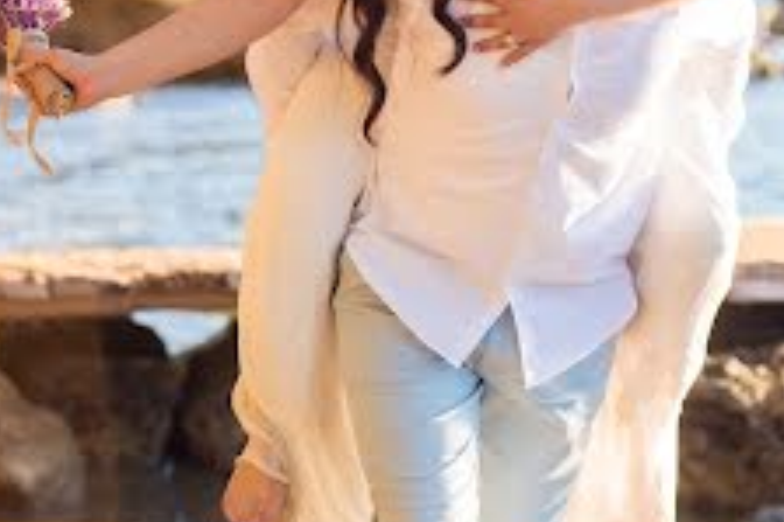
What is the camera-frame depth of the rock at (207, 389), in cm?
859.4
